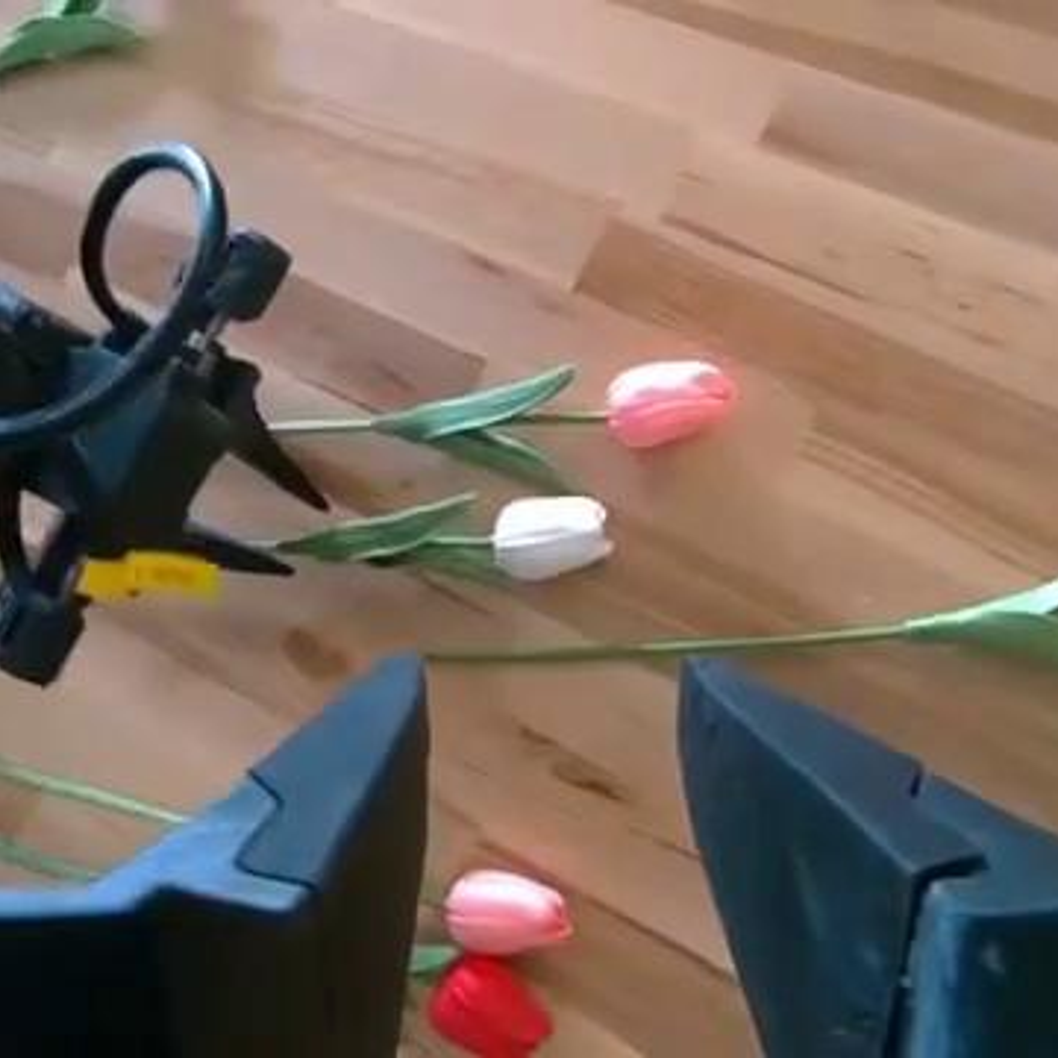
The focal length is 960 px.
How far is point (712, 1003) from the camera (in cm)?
36.4
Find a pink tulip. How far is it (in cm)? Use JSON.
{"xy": [506, 915], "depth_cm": 35.7}
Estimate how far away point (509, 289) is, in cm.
43.1
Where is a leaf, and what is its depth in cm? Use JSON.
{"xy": [1041, 636], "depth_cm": 35.2}
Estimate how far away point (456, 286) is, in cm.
43.7
